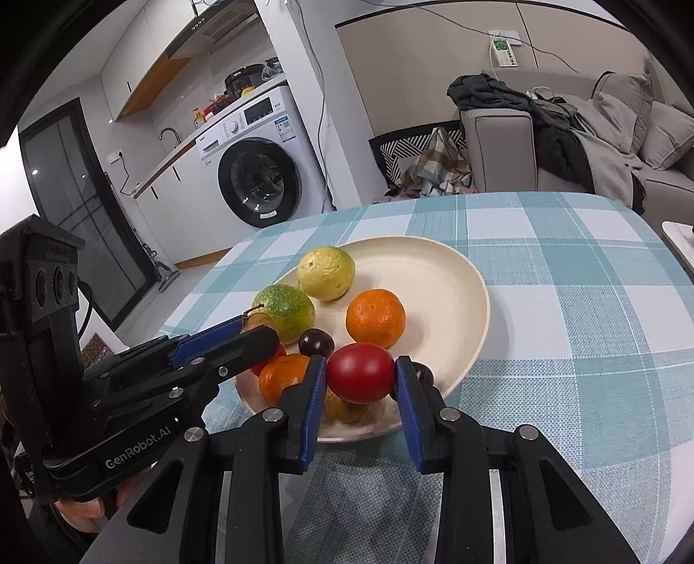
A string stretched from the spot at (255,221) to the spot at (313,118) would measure 0.589 m.
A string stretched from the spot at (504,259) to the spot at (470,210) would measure 0.114 m.
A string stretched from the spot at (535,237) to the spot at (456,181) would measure 1.116 m.
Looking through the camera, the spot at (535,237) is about 0.226 m away.
